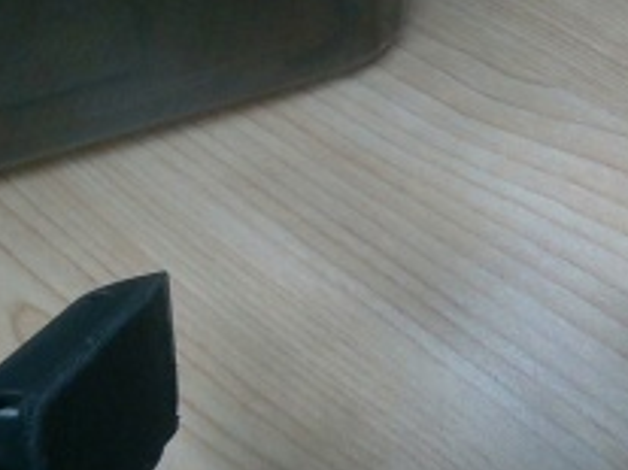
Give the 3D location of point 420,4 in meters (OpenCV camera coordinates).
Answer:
(0.032, -0.068, 0.197)

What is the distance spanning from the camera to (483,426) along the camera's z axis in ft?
0.386

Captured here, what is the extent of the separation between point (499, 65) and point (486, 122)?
2.2 cm

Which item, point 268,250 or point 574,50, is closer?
point 268,250

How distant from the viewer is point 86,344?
0.073m

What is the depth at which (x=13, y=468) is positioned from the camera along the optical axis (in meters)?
0.063

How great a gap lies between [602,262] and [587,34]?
7.6 centimetres

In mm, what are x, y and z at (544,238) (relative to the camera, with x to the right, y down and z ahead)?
(50, 1, 141)

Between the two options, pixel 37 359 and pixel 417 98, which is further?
pixel 417 98

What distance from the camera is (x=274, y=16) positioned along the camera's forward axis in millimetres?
159

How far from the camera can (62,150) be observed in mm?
173

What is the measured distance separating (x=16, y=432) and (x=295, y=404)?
2.77 inches

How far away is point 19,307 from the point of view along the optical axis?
15.1 centimetres

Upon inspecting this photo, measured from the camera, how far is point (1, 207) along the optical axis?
0.171 metres

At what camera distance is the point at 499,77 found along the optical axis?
17.3 cm

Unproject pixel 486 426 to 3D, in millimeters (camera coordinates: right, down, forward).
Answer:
(32, 35, 118)

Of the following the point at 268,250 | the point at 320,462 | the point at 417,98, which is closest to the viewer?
the point at 320,462

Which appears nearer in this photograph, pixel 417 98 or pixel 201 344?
pixel 201 344

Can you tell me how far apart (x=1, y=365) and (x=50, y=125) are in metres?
0.108

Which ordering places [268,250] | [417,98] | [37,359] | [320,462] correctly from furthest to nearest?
[417,98] > [268,250] > [320,462] > [37,359]

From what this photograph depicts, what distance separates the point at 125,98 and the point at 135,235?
3.3 cm

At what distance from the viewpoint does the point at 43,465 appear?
63mm

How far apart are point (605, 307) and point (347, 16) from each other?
3.62 inches
